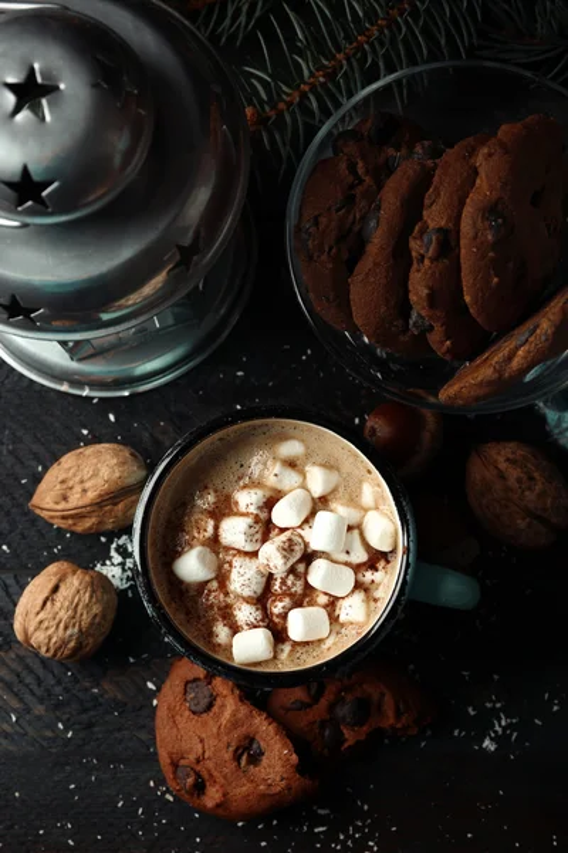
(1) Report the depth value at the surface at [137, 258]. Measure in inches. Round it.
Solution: 17
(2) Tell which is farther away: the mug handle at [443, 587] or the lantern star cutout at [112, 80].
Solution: mug handle
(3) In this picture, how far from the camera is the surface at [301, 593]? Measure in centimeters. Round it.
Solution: 52
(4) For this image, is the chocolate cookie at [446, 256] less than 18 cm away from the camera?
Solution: no
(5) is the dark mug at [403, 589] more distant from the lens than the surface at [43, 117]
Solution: yes
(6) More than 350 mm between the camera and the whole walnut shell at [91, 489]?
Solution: yes
